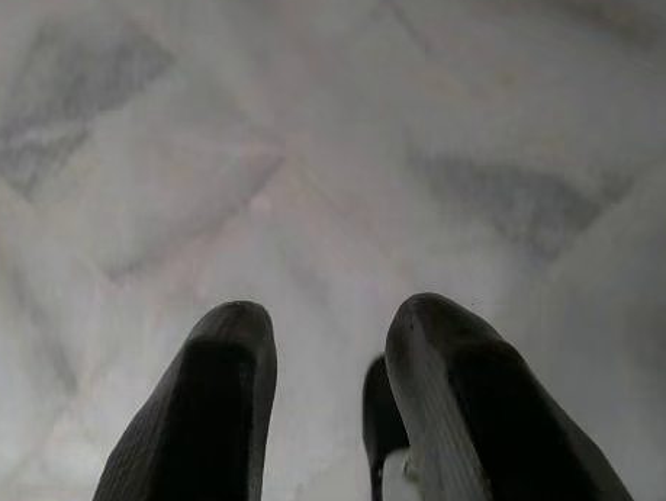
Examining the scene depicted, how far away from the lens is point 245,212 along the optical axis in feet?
2.214

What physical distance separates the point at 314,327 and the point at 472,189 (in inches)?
8.98

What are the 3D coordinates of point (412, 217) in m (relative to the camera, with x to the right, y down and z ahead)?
(0.086, -0.036, 0.660)

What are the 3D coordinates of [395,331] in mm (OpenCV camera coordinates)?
(11, 14, 103)

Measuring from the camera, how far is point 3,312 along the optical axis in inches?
27.45

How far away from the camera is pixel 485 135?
2.177ft

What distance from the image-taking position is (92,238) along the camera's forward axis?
69.1cm

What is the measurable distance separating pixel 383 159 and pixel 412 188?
46 millimetres

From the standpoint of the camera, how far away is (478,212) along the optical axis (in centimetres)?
65.5

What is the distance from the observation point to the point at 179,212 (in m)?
0.682

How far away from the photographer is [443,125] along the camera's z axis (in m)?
0.667

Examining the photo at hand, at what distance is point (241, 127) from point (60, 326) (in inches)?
12.61

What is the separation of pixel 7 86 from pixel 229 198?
33.9cm

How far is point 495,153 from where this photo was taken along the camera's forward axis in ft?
2.168

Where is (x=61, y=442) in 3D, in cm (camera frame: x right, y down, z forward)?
(-32.2, 22.8, 67.4)

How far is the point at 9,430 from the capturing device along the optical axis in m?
0.683

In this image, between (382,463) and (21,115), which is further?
(21,115)

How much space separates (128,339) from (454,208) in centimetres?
40.0

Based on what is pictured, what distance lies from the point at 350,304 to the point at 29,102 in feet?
1.558
